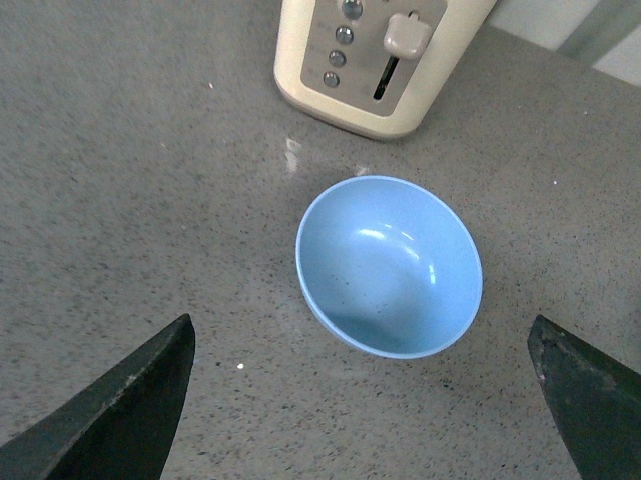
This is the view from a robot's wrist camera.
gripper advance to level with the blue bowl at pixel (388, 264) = 7.8 inches
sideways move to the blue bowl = 1.9 inches to the right
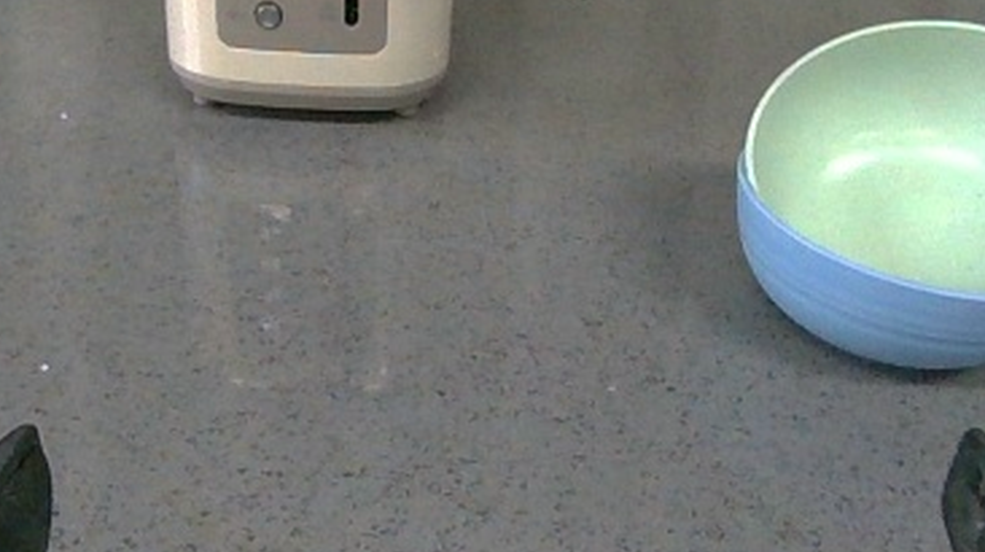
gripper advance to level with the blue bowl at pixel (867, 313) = 9.1 inches
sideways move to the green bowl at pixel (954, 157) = 9.0 inches to the right
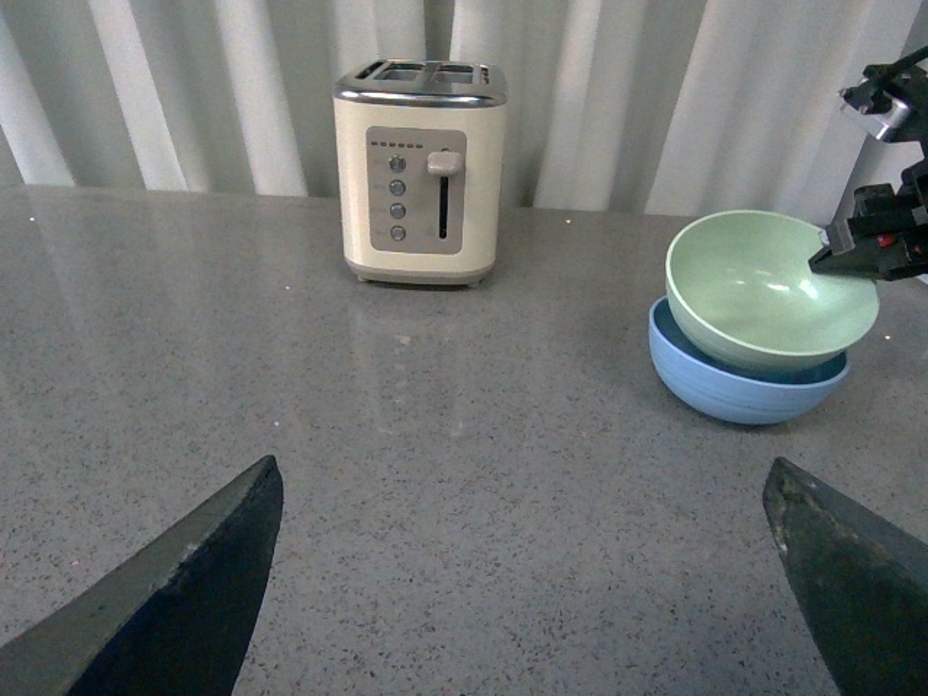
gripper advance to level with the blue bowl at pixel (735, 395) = 8.9 inches
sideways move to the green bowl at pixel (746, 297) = 8.3 inches to the right
